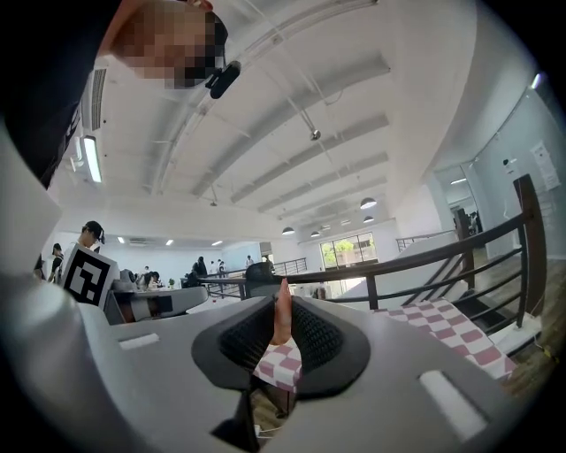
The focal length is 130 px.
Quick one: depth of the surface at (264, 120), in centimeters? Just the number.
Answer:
209.6
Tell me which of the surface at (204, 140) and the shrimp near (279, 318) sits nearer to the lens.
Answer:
shrimp near (279, 318)
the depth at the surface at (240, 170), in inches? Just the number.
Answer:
134.9
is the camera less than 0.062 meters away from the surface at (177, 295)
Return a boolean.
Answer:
False
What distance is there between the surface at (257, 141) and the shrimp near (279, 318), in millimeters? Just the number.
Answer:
2924
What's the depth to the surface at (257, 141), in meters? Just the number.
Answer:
2.327
